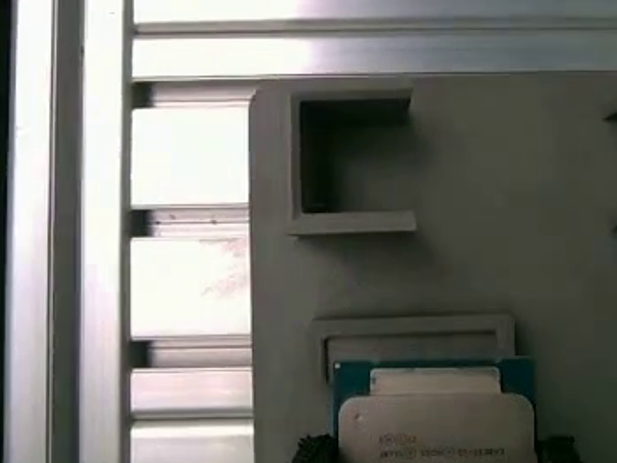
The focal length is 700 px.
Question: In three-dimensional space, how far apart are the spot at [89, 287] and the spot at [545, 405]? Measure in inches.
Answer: 6 in

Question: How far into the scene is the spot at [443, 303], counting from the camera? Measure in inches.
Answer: 8 in

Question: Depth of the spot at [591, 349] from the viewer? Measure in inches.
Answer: 8 in

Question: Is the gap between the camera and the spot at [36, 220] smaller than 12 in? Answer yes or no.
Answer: yes

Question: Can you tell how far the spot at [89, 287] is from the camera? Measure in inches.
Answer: 9 in

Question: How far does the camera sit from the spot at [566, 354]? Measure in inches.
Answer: 8 in

